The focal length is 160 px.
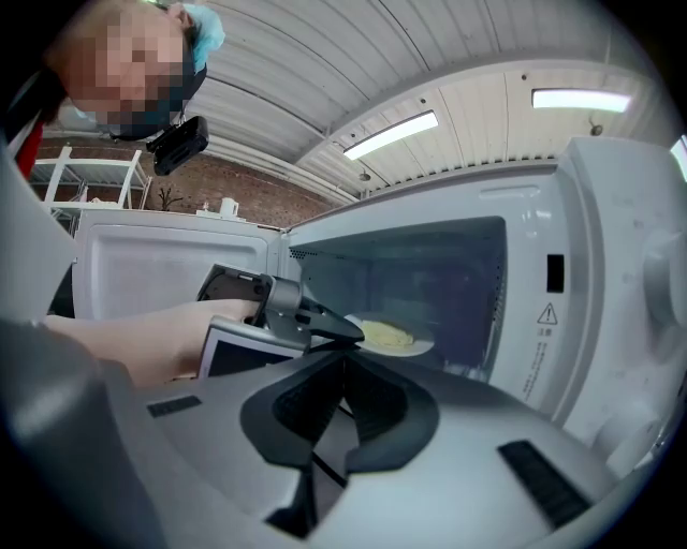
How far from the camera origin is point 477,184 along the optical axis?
0.243 ft

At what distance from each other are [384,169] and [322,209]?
1.29 m

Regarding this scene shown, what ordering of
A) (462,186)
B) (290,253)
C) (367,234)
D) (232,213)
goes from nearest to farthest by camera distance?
(462,186), (367,234), (290,253), (232,213)

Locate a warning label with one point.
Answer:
(545, 314)

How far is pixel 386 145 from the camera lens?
1.80 meters

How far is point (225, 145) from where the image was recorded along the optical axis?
1.34 m

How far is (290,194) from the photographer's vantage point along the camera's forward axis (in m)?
2.37

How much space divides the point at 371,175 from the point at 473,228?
3000 mm

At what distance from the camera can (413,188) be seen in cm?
10.4

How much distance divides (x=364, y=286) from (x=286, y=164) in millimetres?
2254

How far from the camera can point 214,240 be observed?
0.18 meters

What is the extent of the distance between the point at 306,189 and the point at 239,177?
1.10 m

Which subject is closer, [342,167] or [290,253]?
[290,253]

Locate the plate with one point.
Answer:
(413, 346)

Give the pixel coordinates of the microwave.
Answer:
(601, 248)

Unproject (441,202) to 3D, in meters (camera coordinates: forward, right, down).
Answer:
(0.091, 0.063, -0.045)

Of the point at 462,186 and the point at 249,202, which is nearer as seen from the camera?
the point at 462,186

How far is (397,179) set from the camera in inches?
103.28

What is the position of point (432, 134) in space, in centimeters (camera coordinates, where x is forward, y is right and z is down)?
(147.0, 106.9, -167.0)

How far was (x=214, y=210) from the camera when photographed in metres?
1.62
